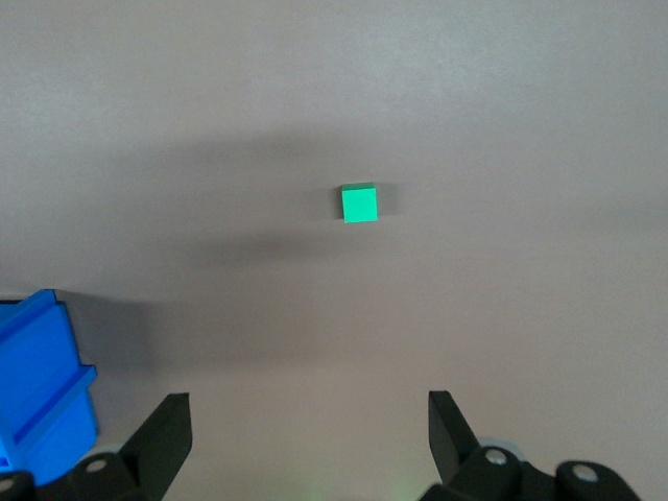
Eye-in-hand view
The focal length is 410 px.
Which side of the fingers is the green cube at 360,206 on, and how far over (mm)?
Right: 39 mm

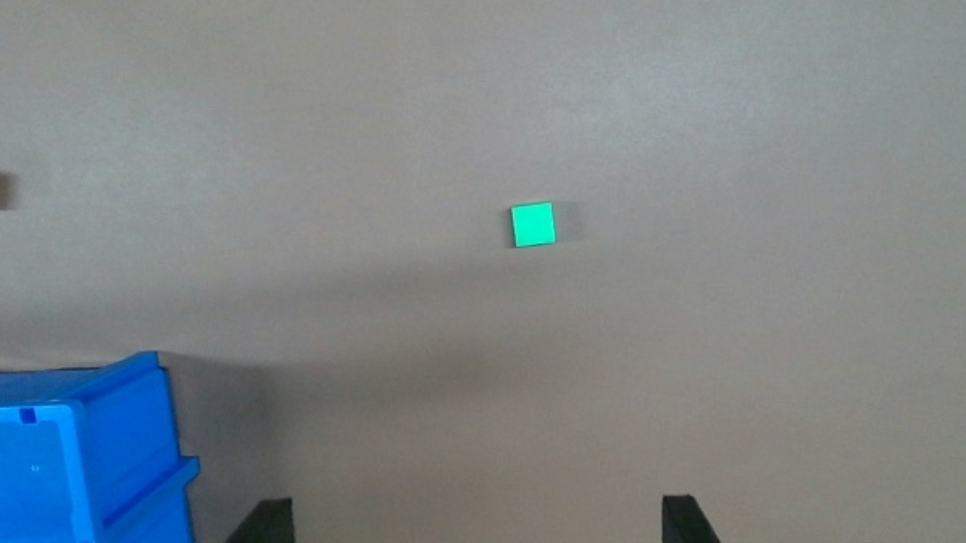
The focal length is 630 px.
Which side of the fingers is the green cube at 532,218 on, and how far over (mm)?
Right: 26 mm

